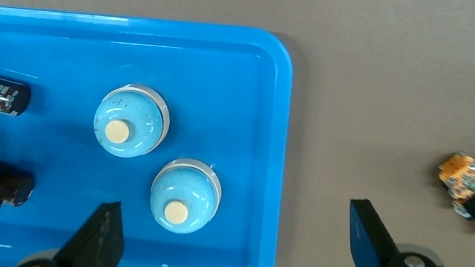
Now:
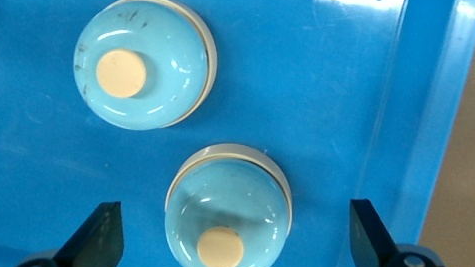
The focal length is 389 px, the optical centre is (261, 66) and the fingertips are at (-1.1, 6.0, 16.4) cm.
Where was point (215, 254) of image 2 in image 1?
[174, 215]
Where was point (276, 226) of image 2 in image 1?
[207, 200]
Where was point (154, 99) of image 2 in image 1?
[136, 140]
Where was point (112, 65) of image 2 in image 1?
[112, 128]
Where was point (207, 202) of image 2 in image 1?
[169, 190]
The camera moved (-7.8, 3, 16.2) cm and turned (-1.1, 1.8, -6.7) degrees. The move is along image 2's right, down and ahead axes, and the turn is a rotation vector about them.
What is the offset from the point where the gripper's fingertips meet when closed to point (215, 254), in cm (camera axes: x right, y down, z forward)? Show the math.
Same point in image 1: (174, 215)
Lens distortion: small
Without the rotation = (174, 215) rotated by (1.1, -1.8, 6.7) degrees = (145, 196)
Disparity in x = 145 - 215 = -70 px
Pixels from centre = 145 - 261 = -116 px
Depth = (focal length * move right - pixels from centre * move ahead) / disparity = (389 * (-7.8) - (-116) * 16.2) / (-70) = (-3034.2 - (-1879.2)) / (-70) = -1155 / (-70) = 16.5 cm
Right of the camera = (x - centre x) * depth / focal length = (215 - 261) * 16.5 / 389 = -2.0 cm
Down from the camera = (y - centre y) * depth / focal length = (254 - 66) * 16.5 / 389 = 8.0 cm
Offset = (right, down, depth) - fingertips = (-2.0, 8.0, 16.5) - (-1.1, 6.0, 16.4) = (-0.9, 2.0, 0.1) cm
Between the fingers? no
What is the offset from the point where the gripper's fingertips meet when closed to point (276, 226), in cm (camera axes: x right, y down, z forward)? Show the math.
Same point in image 1: (207, 200)
Lens distortion: small
Without the rotation = (207, 200) rotated by (1.1, -1.8, 6.7) degrees = (180, 185)
Disparity in x = 180 - 276 = -96 px
Pixels from centre = 180 - 261 = -81 px
Depth = (focal length * move right - pixels from centre * move ahead) / disparity = (389 * (-7.8) - (-81) * 16.2) / (-96) = (-3034.2 - (-1312.2)) / (-96) = -1722 / (-96) = 17.9 cm
Right of the camera = (x - centre x) * depth / focal length = (276 - 261) * 17.9 / 389 = 0.7 cm
Down from the camera = (y - centre y) * depth / focal length = (226 - 66) * 17.9 / 389 = 7.4 cm
Offset = (right, down, depth) - fingertips = (0.7, 7.4, 17.9) - (-1.1, 6.0, 16.4) = (1.8, 1.4, 1.5) cm
Between the fingers? maybe
